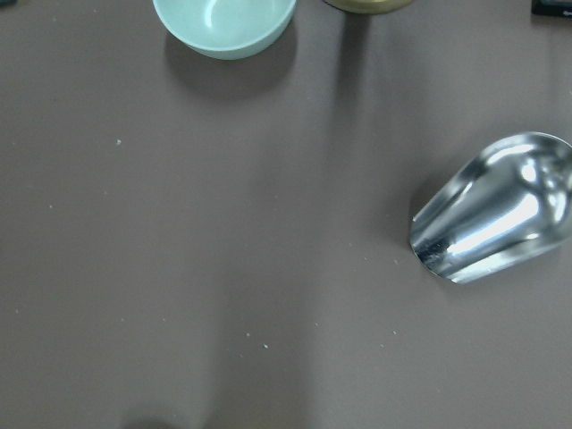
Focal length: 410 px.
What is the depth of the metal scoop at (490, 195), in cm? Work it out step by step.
True size ~ 9.7 cm
Edge pixels: (475, 156), (518, 263)
Size in the image = sqrt((518 - 475)**2 + (263 - 156)**2) = 115 px
Distance = focal length * true size / size in the image = 410 * 9.7 / 115 = 34.6 cm
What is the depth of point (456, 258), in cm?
35.8
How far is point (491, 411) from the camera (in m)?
0.361
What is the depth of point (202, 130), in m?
0.413
